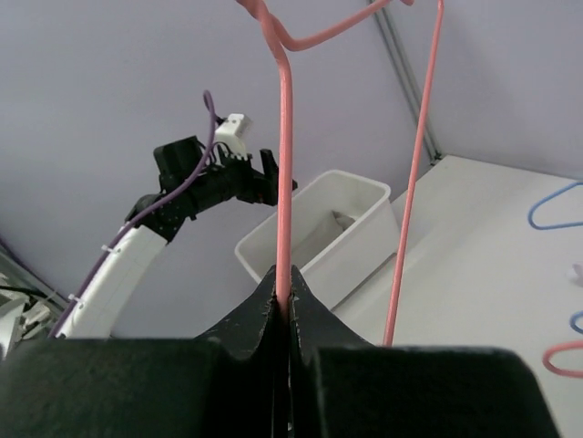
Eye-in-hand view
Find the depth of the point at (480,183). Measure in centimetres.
approx. 87.6 centimetres
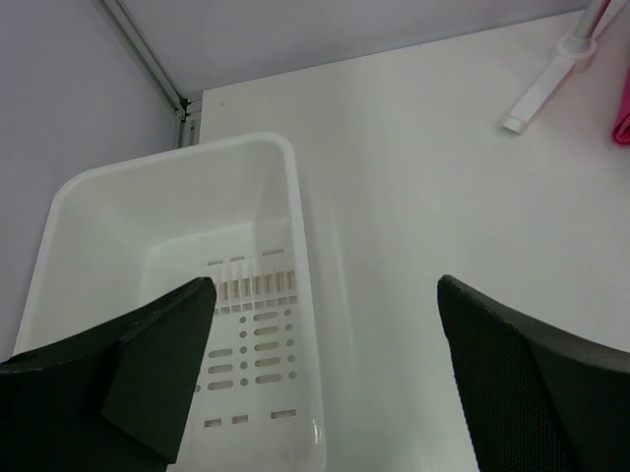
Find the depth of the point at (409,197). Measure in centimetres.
approx. 53.7 centimetres
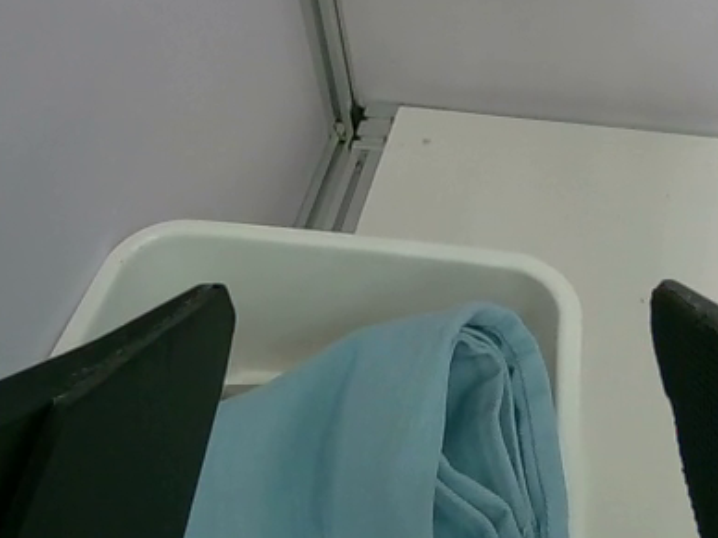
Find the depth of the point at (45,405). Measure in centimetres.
approx. 9.0 centimetres
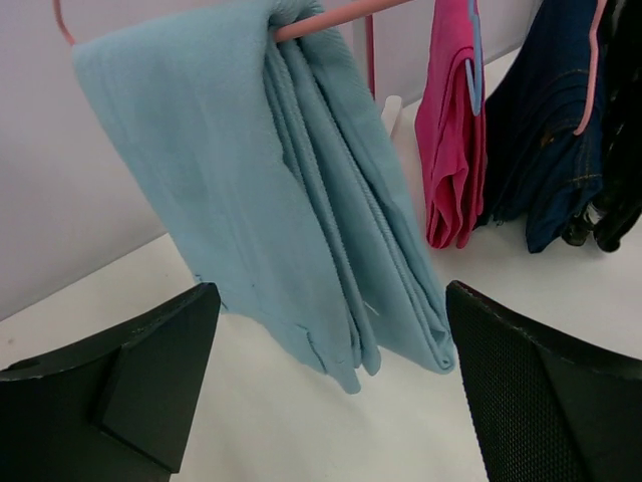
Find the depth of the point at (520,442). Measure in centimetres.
approx. 9.1 centimetres
